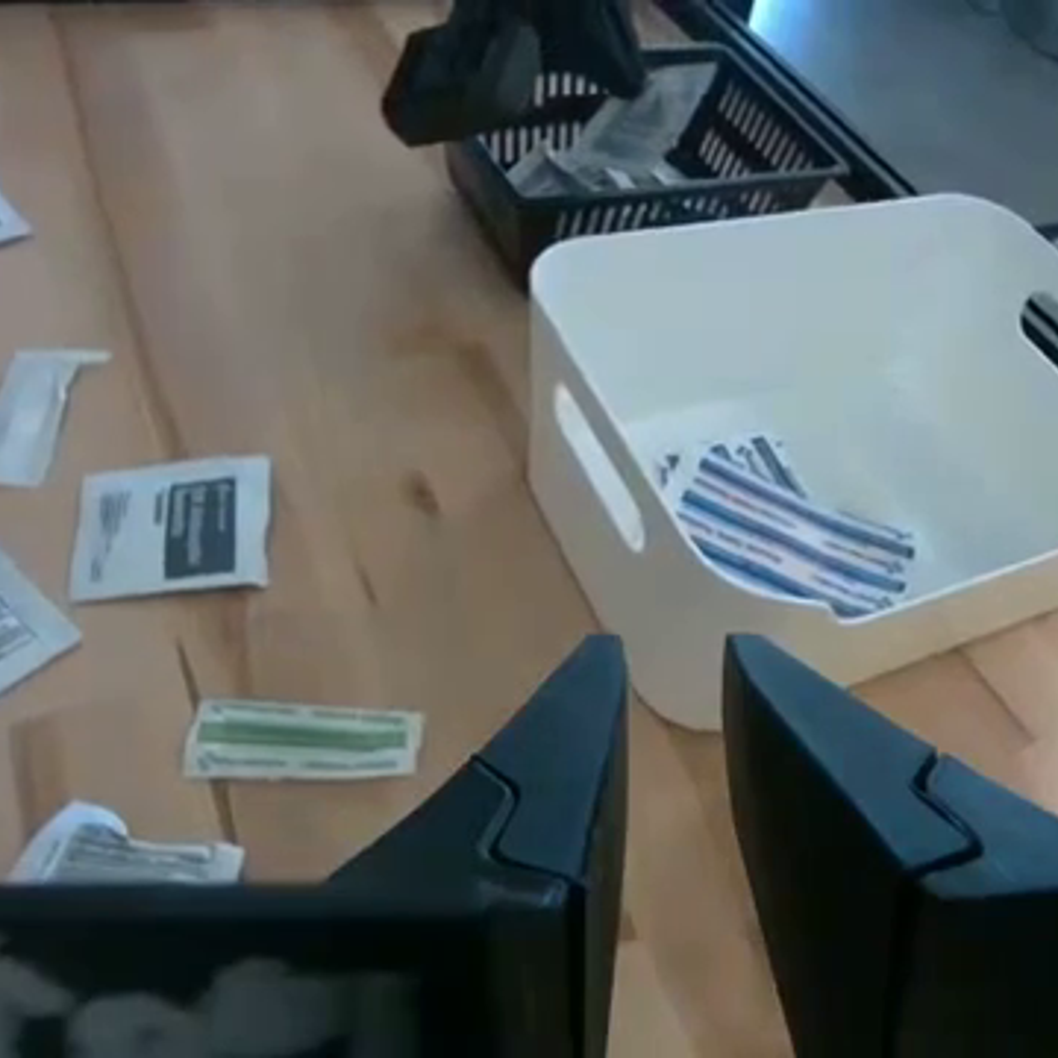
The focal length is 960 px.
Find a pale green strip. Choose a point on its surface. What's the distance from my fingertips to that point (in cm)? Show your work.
Where the fingertips would meet: at (695, 685), depth ≈ 10.9 cm
Pale green strip: at (304, 733), depth ≈ 25.9 cm
Ahead = object depth − fingertip depth = 25.9 − 10.9 = 15.0 cm
Right of the fingertips ≈ -9.1 cm
Down from the fingertips ≈ 3.9 cm
Distance = √(ahead² + right² + down²) = √(15.0² + (-9.1)² + 3.9²) = 18.0 cm
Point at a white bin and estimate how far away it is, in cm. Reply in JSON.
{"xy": [903, 383], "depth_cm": 38.9}
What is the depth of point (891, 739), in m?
0.08
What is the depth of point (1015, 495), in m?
0.35
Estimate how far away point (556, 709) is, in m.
0.09
